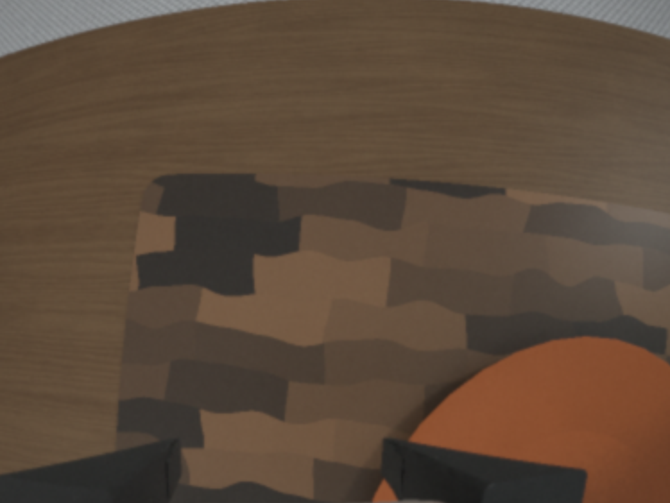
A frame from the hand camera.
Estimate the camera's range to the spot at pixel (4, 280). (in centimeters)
25.4 centimeters

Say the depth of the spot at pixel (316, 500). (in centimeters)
22.0 centimeters

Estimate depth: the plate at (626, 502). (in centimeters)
20.8 centimeters

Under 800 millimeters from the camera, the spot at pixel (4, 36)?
no

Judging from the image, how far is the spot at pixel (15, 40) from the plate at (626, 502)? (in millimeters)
2123 millimeters

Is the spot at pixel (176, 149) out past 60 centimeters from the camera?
no

